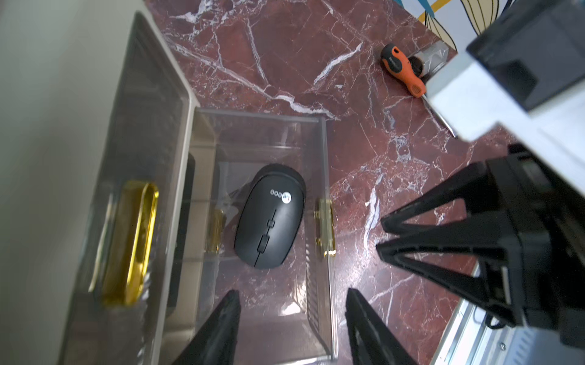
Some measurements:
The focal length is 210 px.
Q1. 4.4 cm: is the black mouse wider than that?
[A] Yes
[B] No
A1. [A]

